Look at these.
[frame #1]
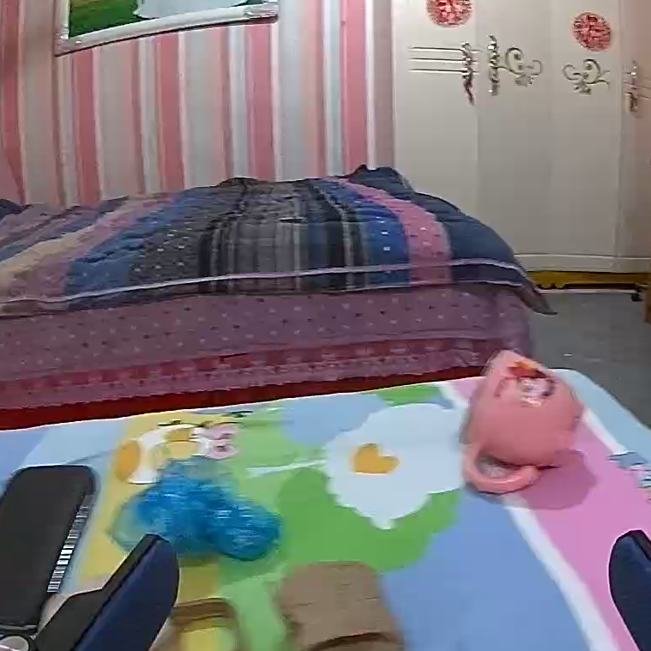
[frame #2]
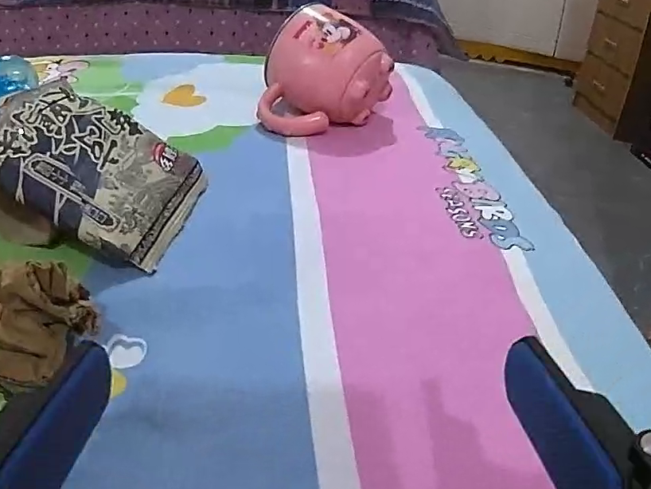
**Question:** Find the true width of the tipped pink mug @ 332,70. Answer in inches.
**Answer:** 3.6 in

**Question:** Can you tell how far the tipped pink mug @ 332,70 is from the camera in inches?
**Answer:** 12.6 in

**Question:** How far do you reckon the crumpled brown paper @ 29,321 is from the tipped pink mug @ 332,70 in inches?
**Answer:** 9.5 in

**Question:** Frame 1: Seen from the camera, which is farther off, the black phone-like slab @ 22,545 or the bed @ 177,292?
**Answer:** the bed

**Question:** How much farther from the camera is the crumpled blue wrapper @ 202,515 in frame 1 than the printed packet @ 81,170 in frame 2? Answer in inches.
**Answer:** 2.9 in

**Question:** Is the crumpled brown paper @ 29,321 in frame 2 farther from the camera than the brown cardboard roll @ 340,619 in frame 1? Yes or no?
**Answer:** no

